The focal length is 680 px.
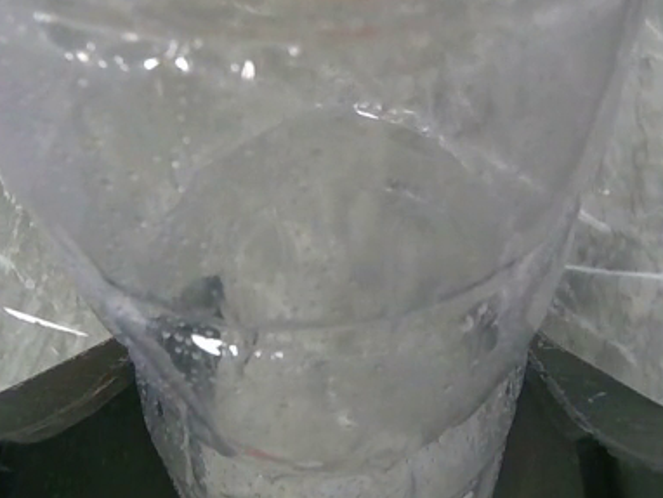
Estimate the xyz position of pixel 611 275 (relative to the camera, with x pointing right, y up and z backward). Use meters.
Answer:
(0.104, -0.010, -0.245)

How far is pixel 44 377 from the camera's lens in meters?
0.097

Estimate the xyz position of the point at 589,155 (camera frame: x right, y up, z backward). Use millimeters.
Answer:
(112, 41, -287)

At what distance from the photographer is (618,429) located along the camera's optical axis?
0.075m

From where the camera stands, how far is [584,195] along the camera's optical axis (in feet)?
0.856

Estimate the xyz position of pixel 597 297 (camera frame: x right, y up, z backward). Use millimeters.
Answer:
(98, -18, -245)

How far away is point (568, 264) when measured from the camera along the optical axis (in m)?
0.255

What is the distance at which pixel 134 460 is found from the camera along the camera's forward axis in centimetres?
9.8

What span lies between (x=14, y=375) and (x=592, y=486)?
1.116 ft

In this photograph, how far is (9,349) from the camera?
14.14 inches

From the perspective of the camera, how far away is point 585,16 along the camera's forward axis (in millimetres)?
315

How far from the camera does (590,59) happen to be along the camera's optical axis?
1.014 feet

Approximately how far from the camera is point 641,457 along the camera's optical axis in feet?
0.206
